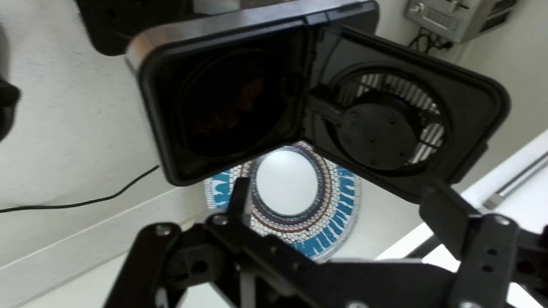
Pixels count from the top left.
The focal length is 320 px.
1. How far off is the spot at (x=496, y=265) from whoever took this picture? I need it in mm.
86 mm
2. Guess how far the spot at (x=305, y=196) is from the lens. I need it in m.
0.847 m
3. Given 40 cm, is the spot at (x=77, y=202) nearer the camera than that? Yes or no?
No
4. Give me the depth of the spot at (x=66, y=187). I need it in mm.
684 mm
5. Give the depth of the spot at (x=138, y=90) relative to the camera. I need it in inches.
9.8 in
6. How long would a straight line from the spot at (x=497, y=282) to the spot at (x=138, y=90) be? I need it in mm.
248 mm
